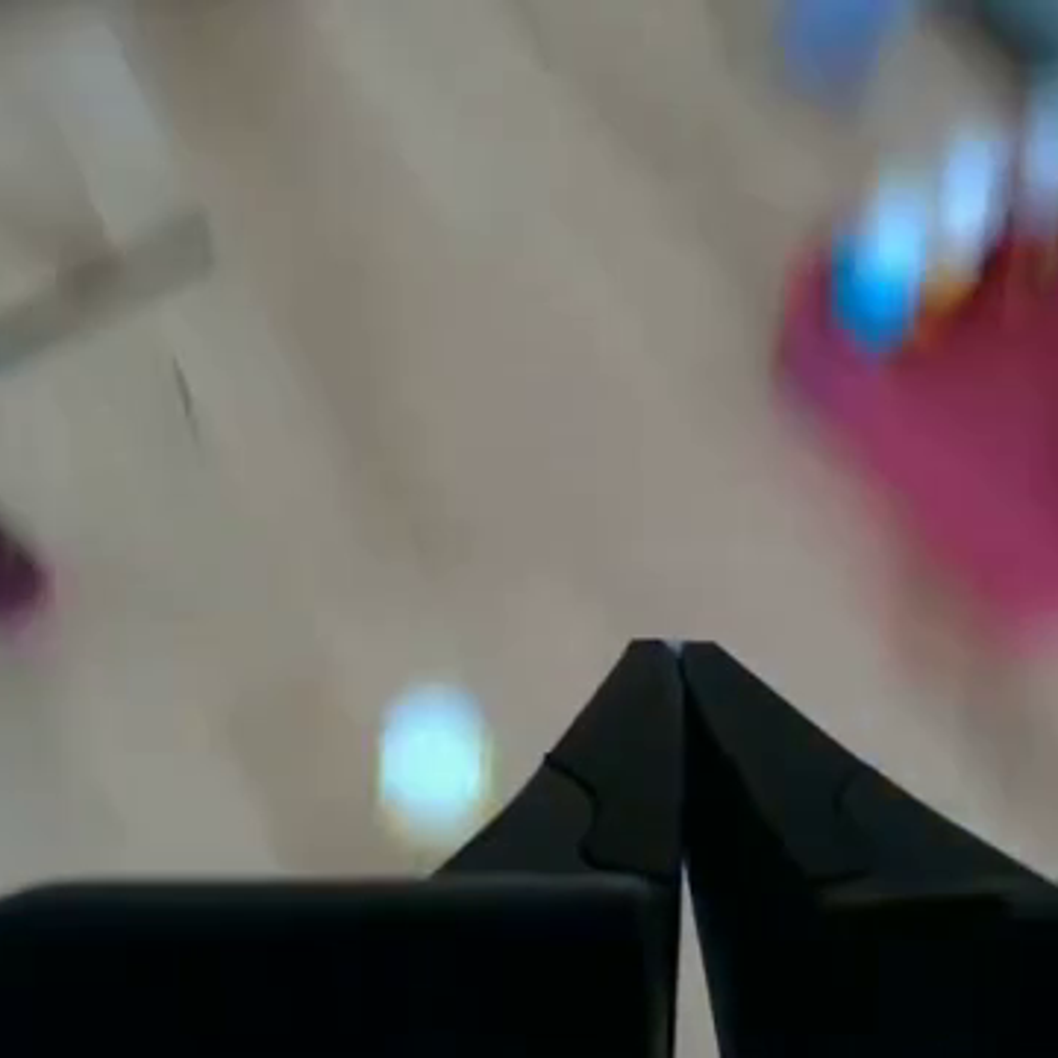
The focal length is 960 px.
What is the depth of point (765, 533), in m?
0.397
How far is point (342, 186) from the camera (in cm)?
44.5
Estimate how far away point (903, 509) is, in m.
0.408
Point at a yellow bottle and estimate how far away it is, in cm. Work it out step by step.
Location: (430, 753)
Endpoints: (377, 771), (492, 771)
Span in the image = 492 - 377 = 115 px
True span ≈ 3.0 cm
Depth = focal length · true span / span in the image = 960 · 3.0 / 115 = 25.0 cm
